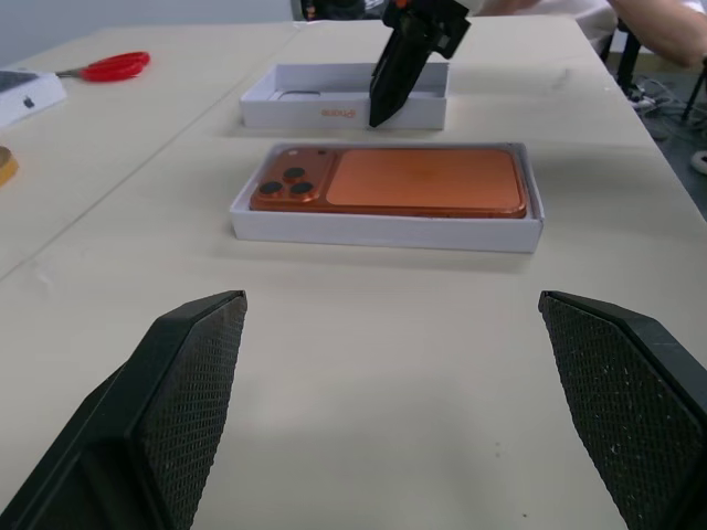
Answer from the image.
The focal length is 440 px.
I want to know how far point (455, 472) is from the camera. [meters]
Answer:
Depth: 0.147 m.
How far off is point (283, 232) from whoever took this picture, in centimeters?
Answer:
Looks like 25.5 cm.
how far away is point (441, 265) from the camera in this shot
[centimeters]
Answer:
Depth: 23.4 cm.
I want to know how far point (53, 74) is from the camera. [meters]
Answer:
About 0.495 m.
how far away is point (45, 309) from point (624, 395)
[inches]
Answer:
10.5 in or so.
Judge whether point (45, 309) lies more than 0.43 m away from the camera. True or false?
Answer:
False.
